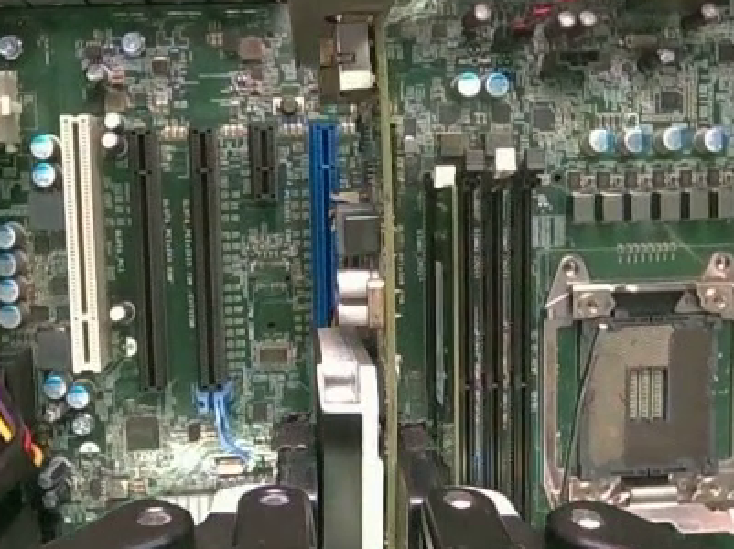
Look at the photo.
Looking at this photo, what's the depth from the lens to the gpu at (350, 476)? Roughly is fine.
Looks like 13 cm.
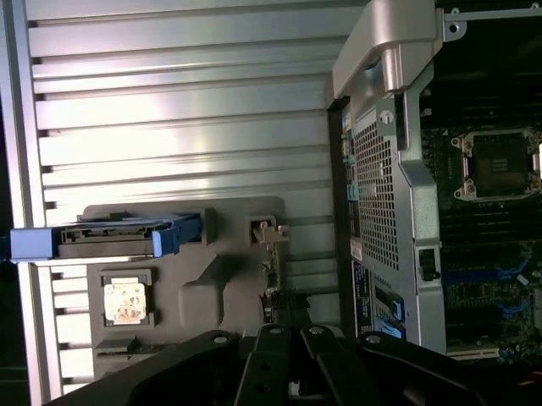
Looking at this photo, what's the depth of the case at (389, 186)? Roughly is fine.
Looks like 23 cm.
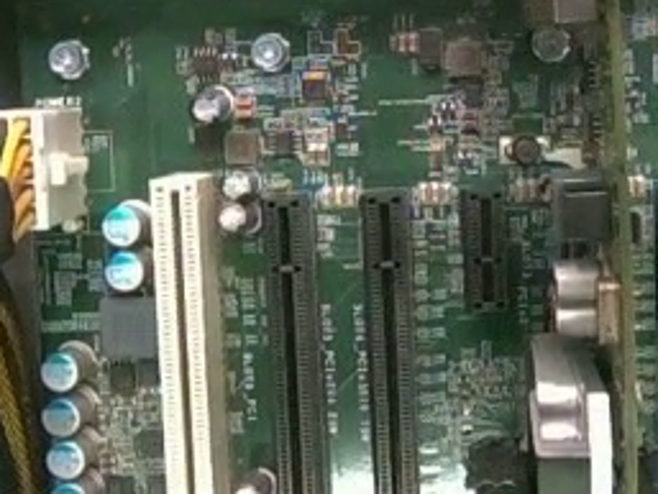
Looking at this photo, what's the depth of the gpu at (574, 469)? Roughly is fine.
Looks like 14 cm.
